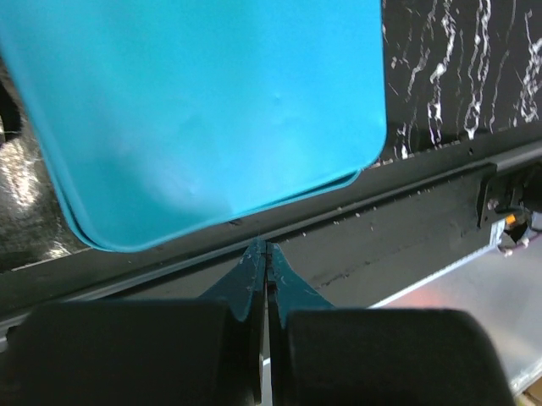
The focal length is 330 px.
The camera depth at point (408, 94) is 30.7 cm.
How much farther point (457, 92) is than point (67, 38) from the camera: 21.3 cm.
Measured point to point, point (83, 205) and point (67, 38) are 6.5 cm apart.
